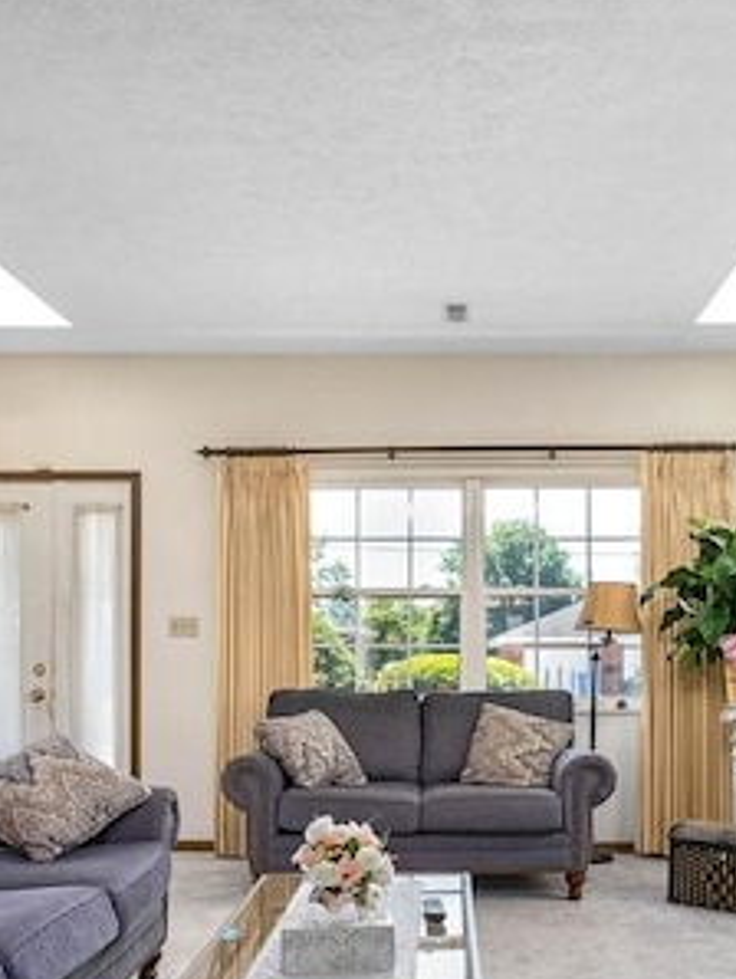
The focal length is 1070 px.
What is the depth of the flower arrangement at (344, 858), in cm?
265.2
